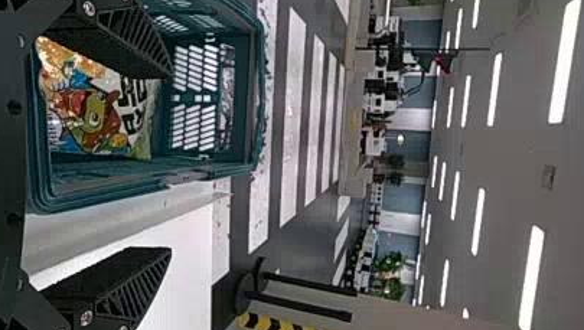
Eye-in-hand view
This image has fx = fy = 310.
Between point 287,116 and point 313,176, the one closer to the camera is point 287,116.
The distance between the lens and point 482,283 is 17.1 feet.
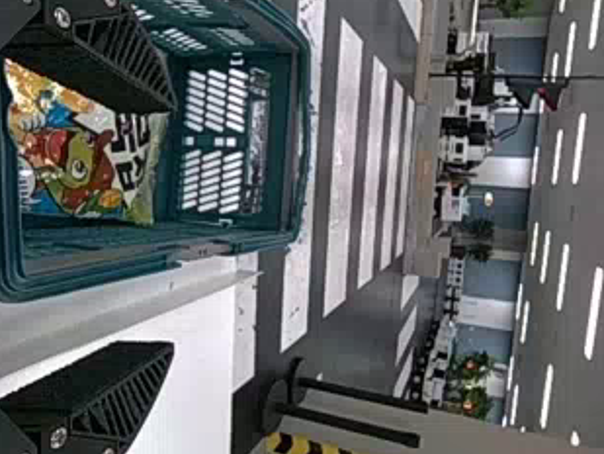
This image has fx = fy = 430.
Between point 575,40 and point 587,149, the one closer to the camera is point 587,149.
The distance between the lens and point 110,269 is 0.7 feet.
